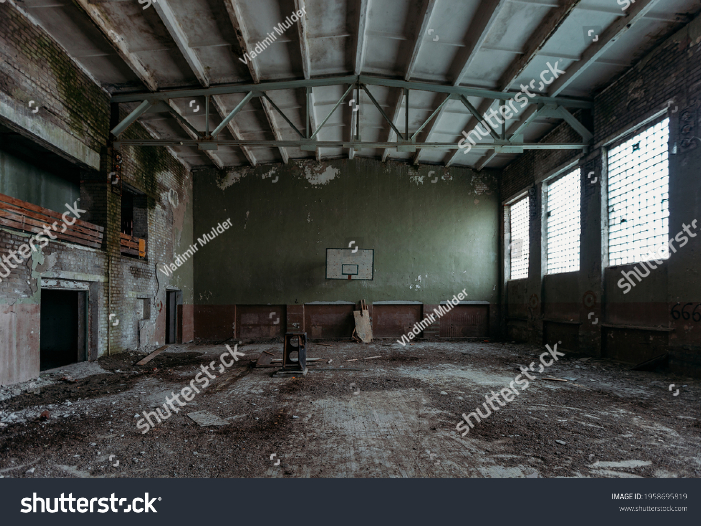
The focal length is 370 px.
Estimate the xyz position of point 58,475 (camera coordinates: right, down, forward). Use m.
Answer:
(-2.24, 1.62, 2.85)

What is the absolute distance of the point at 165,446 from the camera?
3326mm

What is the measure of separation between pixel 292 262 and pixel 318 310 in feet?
5.87

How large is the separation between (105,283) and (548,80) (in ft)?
33.0

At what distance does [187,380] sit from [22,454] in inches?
119

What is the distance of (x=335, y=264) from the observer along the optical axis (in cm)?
1207

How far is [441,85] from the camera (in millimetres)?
8032

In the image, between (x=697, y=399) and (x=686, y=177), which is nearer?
(x=697, y=399)

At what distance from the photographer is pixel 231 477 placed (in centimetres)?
276

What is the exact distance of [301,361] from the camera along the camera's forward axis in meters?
6.57

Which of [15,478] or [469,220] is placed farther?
[469,220]

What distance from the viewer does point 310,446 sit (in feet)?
10.8

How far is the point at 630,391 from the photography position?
5.13 meters

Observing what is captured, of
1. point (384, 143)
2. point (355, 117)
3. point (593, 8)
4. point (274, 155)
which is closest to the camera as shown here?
point (593, 8)

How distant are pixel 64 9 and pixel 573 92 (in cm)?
957

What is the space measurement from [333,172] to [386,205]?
2084 mm

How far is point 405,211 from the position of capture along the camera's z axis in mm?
12283

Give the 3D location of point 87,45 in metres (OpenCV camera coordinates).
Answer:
(-4.57, -3.79, 6.46)

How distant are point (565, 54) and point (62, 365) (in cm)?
1093

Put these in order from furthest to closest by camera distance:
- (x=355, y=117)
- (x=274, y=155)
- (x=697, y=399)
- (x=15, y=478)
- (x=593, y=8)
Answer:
(x=274, y=155)
(x=355, y=117)
(x=593, y=8)
(x=697, y=399)
(x=15, y=478)

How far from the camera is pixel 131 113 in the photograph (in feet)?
24.9

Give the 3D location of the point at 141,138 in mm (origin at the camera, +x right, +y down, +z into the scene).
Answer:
(-5003, -2985, 8885)

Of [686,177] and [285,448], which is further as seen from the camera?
[686,177]
